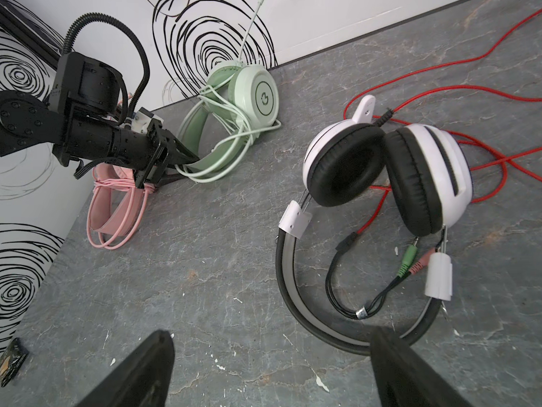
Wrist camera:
Input: If I wanted my jaws lined up with the white-and-black headset near (x=431, y=173), how far would I slide sideways in mm? A rough figure will do.
Output: 131 mm to the right
Input: If I wanted my jaws lined up with the mint-green headset near (x=257, y=93), how far would I slide sideways in mm? A rough figure will do.
Output: 15 mm to the left
Input: Using the camera on my hand, how far up or down is the white-and-black headset near (x=431, y=173) from where I point in mm? A rough figure will do.
Output: 18 mm up
Input: How much more must the gripper move forward for its fingers to be level with the white-and-black headset near (x=431, y=173) in mm? A rough figure will do.
Output: about 120 mm
Input: Along the approach vector, what's the offset from the TCP to the mint-green headset near (x=257, y=93) in mm? A rough figure will do.
Output: about 375 mm
